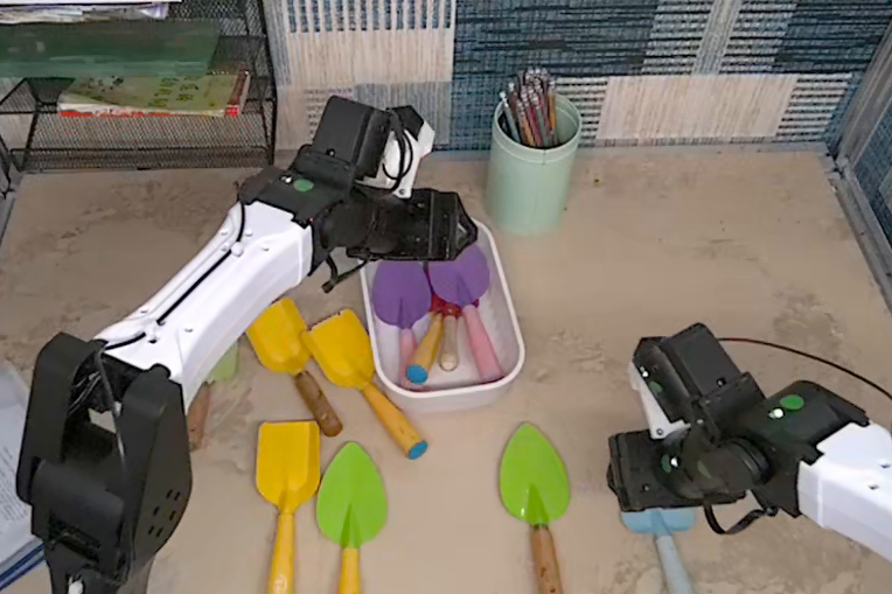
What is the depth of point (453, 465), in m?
0.944
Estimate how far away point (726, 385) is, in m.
0.660
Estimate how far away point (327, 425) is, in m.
0.946
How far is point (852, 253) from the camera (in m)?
1.129
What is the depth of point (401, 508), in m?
0.923
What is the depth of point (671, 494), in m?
0.750
